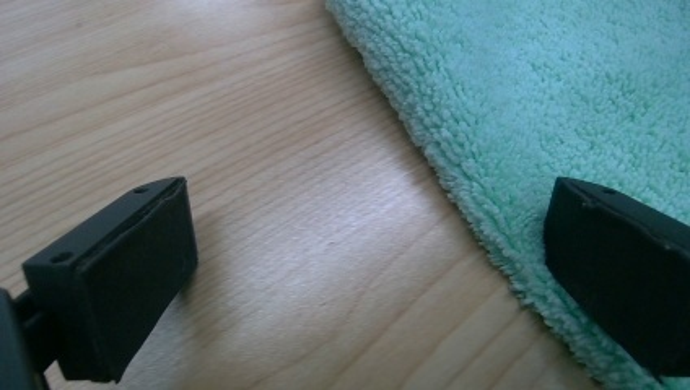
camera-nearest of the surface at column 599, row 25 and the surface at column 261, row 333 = the surface at column 261, row 333
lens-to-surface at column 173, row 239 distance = 7.4 cm
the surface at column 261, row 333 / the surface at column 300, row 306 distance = 1.2 cm
